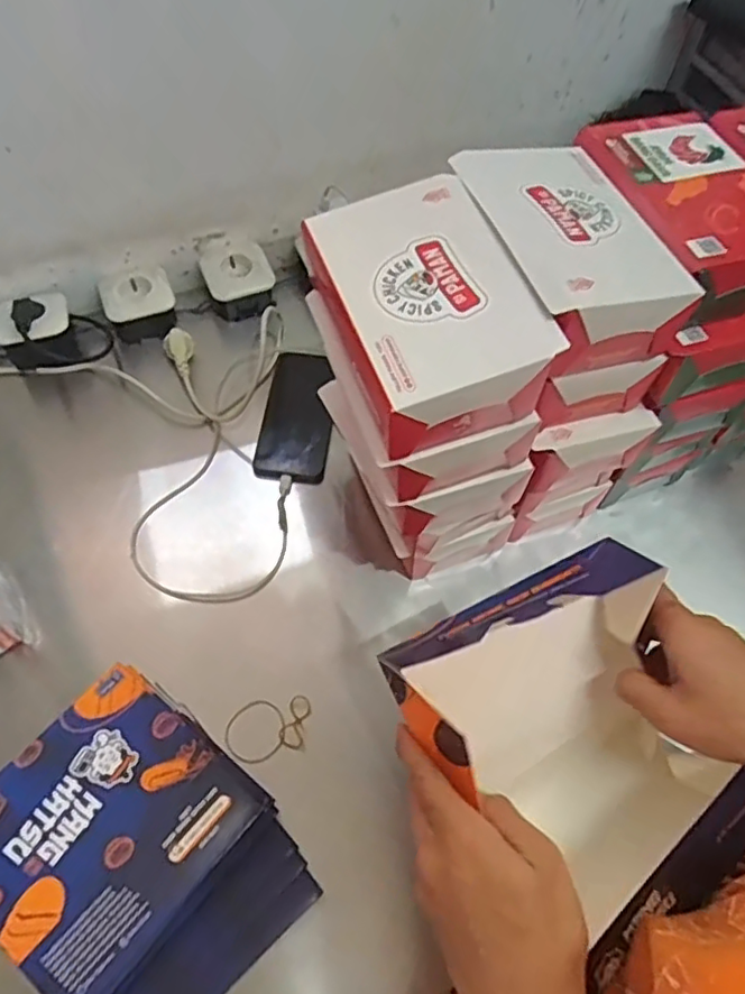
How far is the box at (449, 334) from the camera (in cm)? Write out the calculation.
Endpoints: (390, 190), (492, 428)
Physical size ≈ 18.0 cm
Size in the image = √((492 - 390)² + (428 - 190)²) = 259 px
Focal length ≈ 670 px
Depth = focal length · physical size / size in the image = 670 · 18.0 / 259 = 46.6 cm
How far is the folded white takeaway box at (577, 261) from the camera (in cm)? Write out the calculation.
Endpoints: (538, 148), (641, 359)
Physical size ≈ 17.5 cm
Size in the image = √((641 - 538)² + (359 - 148)²) = 235 px
Depth = focal length · physical size / size in the image = 670 · 17.5 / 235 = 49.9 cm
